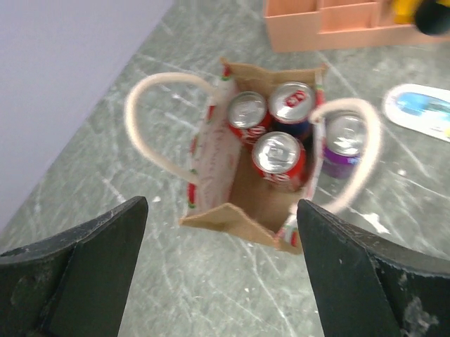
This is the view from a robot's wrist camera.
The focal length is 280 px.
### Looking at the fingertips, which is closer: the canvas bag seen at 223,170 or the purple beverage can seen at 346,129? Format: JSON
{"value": "purple beverage can"}

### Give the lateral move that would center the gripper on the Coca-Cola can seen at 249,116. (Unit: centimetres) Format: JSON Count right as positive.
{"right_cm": 2.9}

